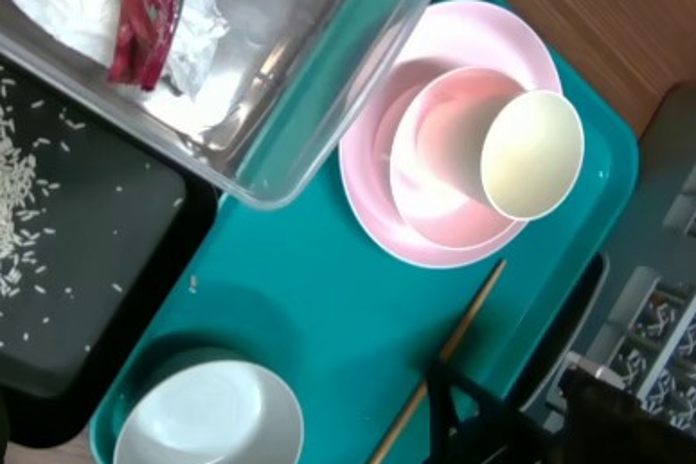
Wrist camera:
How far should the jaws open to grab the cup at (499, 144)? 0.065m
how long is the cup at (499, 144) 0.096m
